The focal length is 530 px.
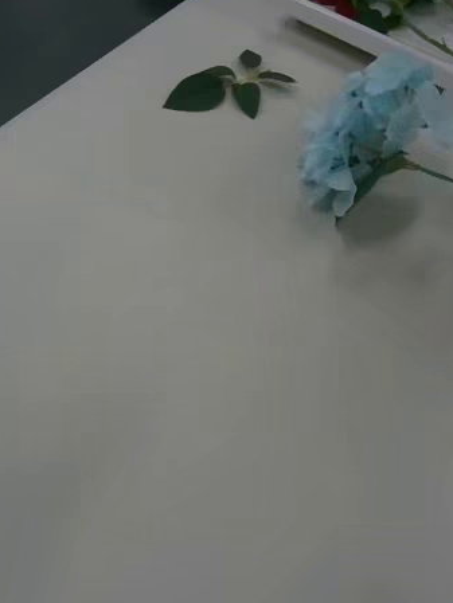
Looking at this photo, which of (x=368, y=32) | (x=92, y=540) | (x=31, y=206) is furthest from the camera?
(x=368, y=32)

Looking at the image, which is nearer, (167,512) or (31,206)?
(167,512)

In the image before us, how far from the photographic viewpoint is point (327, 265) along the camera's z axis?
1.579 feet

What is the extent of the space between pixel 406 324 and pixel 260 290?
130mm

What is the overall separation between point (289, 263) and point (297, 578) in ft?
0.86

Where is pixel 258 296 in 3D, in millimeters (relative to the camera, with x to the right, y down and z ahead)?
(27, -4, 449)

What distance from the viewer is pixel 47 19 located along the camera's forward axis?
2130mm

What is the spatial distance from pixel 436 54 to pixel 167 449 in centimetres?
64.7

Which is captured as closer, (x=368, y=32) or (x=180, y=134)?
(x=180, y=134)

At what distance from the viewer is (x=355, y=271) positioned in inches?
18.96

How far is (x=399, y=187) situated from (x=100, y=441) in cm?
40.2

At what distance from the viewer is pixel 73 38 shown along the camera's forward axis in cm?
208.3

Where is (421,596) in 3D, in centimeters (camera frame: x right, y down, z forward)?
(12.5, 19.0, 32.1)

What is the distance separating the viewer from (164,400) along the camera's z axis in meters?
0.38

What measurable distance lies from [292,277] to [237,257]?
52mm

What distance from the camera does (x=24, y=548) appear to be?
1.010ft

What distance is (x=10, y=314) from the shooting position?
40.4 centimetres

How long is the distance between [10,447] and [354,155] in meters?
0.39

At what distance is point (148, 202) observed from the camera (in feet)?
1.63

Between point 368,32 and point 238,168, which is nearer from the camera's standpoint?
point 238,168

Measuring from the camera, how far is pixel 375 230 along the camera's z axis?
0.52 metres

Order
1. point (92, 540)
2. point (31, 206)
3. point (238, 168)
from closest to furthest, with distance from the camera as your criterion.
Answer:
point (92, 540)
point (31, 206)
point (238, 168)

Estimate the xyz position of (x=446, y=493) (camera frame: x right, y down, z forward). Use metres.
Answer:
(0.158, 0.138, 0.365)
